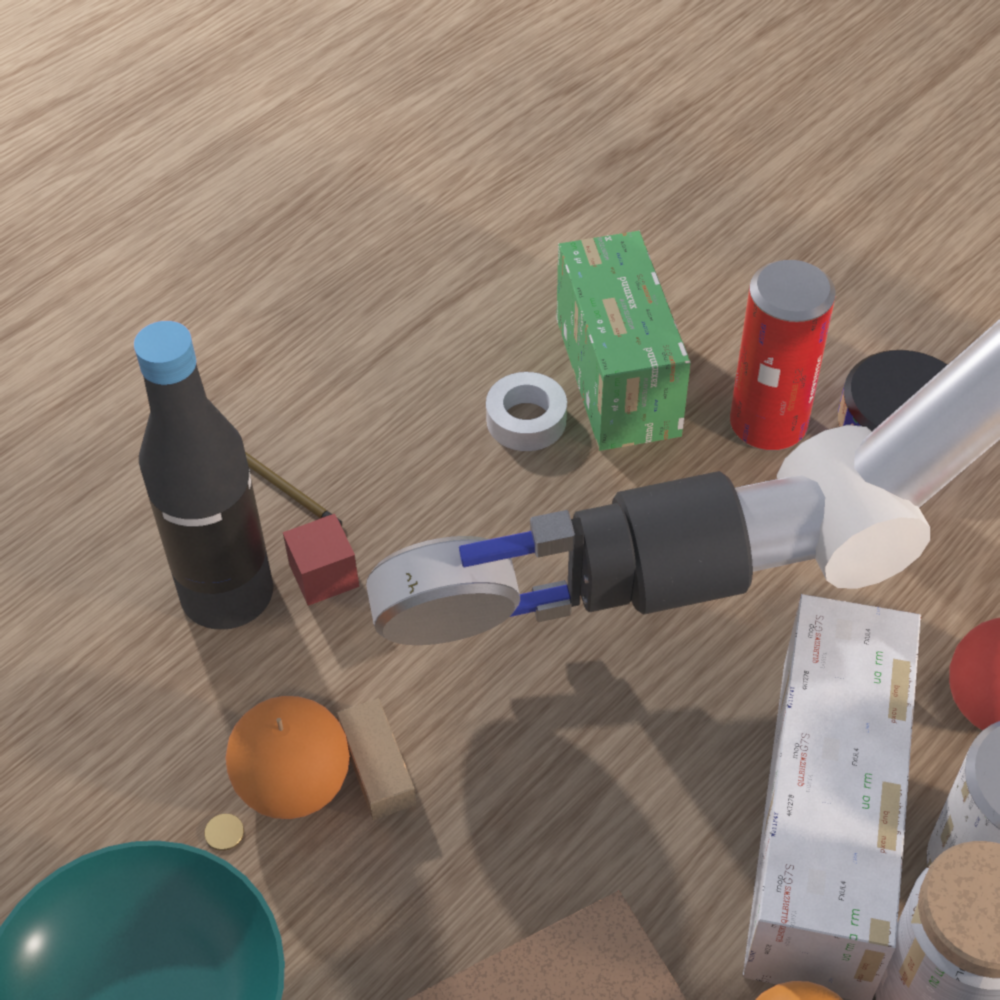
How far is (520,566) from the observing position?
1.05 meters

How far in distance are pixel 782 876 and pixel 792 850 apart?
0.02 m

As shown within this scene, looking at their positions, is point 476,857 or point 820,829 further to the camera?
point 476,857

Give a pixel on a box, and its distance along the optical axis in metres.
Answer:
[836, 800], 0.860 metres

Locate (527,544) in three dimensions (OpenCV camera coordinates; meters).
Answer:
(0.015, 0.024, 0.892)

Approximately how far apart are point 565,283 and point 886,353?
0.22m

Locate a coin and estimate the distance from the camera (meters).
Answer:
(224, 832), 0.935 meters

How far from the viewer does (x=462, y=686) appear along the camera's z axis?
3.264 feet

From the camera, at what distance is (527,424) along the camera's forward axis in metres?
1.10

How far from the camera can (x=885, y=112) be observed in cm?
131.8

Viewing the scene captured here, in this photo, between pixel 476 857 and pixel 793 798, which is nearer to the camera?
pixel 793 798

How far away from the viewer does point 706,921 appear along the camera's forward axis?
90.1cm

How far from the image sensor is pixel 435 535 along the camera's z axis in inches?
41.93

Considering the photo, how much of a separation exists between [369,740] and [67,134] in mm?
630

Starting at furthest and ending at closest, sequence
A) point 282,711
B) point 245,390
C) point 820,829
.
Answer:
1. point 245,390
2. point 282,711
3. point 820,829

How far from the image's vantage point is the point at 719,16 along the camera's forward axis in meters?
1.40

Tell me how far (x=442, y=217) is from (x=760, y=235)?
0.794 feet

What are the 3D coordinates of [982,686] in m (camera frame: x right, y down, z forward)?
(0.275, 0.106, 0.930)

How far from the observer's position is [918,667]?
3.278ft
